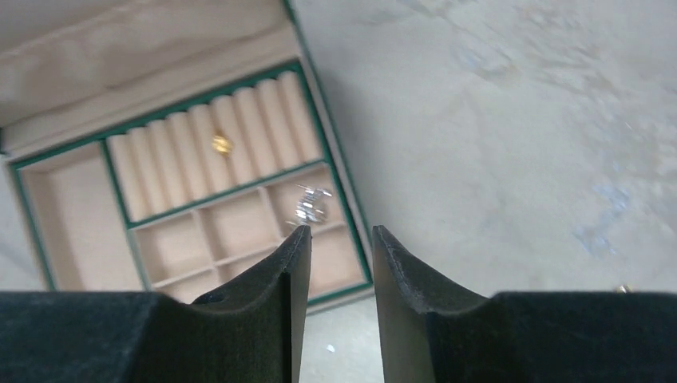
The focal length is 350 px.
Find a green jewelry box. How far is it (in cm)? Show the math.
Position in the image: (160, 195)
Edge pixels: (28, 237), (337, 139)
Apparent span = sqrt((337 - 28)^2 + (237 - 139)^2) = 324 px
True span: about 22.4 cm
Distance from the camera = focal length * true span / apparent span = 350 * 22.4 / 324 = 24.2 cm
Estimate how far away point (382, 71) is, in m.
0.282
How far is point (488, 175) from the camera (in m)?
0.277
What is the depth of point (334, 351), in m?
0.286
